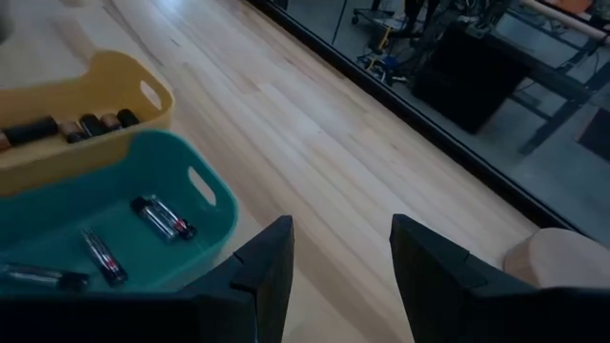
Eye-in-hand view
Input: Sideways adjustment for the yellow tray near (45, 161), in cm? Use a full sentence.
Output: The left-right offset of the yellow tray near (45, 161) with respect to the end effector is 16.0 centimetres left.
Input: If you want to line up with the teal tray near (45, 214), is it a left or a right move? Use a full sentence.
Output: With respect to the fingers, the teal tray near (45, 214) is located on the left.
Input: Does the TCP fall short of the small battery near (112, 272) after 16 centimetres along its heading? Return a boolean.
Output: false
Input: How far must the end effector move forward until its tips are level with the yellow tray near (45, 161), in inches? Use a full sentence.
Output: Ignoring sideways offset, the yellow tray near (45, 161) is ahead of the fingertips along the gripper's axis by 2.8 inches.
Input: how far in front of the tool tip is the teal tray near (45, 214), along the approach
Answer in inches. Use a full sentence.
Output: Only counting the approach direction, the teal tray near (45, 214) is forward of the fingertip plane by 3.0 inches.
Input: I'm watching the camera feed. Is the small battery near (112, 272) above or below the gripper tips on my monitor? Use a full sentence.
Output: In the image, the small battery near (112, 272) is below the gripper tips.
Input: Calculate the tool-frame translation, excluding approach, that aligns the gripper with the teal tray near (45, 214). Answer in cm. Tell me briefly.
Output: Shift 17.3 centimetres left and 3.6 centimetres down.
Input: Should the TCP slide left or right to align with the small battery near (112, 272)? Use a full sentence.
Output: Horizontally, the small battery near (112, 272) is offset from the gripper to the left.
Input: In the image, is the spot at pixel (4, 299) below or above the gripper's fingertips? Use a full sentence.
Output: In the image, the spot at pixel (4, 299) is below the gripper's fingertips.
